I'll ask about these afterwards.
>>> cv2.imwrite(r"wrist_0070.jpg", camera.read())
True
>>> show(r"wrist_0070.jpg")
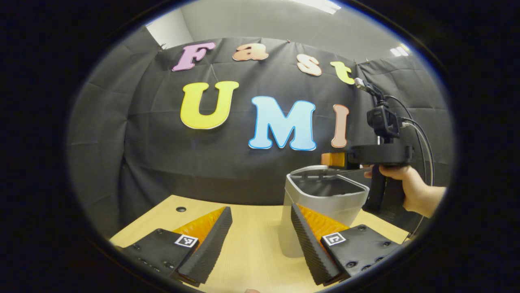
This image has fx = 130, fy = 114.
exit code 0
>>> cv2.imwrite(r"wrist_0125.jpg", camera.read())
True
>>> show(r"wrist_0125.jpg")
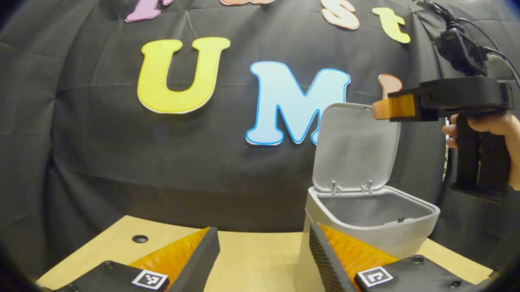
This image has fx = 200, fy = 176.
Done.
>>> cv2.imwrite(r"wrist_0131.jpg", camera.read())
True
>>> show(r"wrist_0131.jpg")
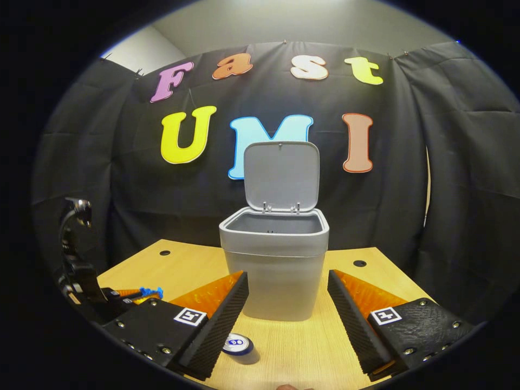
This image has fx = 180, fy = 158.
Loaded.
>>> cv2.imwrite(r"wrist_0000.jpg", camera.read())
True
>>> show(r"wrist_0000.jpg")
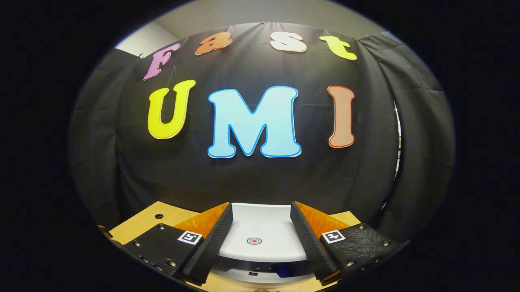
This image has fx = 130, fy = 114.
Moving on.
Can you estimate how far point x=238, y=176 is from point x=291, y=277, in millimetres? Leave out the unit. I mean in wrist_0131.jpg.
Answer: 503
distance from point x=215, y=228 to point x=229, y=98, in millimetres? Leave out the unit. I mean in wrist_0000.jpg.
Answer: 458
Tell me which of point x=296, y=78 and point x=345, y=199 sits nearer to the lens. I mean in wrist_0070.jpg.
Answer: point x=345, y=199
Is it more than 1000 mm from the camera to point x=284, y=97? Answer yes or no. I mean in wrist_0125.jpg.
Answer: no
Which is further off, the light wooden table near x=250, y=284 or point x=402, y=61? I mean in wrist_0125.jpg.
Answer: point x=402, y=61
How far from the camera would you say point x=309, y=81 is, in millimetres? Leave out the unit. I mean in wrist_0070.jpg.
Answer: 712
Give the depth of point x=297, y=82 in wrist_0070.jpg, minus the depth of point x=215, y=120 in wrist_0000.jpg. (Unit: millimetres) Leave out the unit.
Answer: 261
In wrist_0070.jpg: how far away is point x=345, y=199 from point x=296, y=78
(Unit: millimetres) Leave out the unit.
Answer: 814
